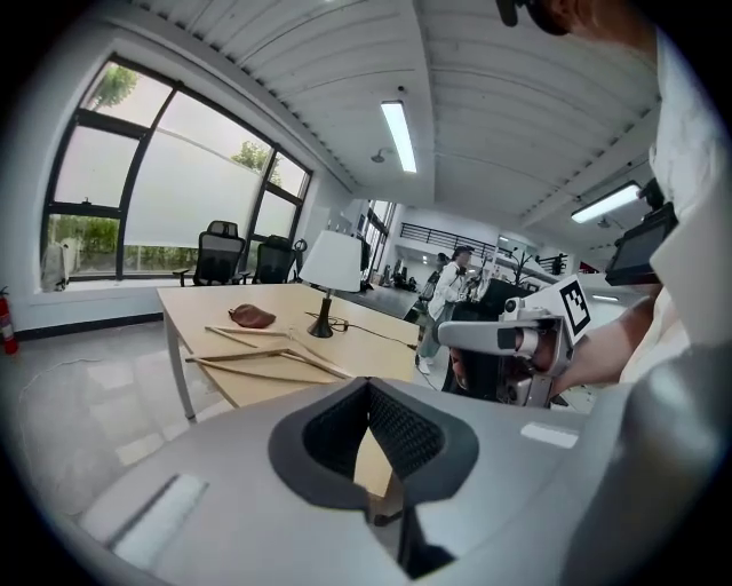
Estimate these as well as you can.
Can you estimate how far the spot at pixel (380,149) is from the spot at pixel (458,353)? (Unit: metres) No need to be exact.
2.9m
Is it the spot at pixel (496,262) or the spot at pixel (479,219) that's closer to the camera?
the spot at pixel (496,262)
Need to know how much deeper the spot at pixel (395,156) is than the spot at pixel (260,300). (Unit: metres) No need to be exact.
1.6m
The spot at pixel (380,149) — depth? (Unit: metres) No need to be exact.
2.1m
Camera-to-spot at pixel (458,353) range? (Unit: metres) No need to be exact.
0.2m
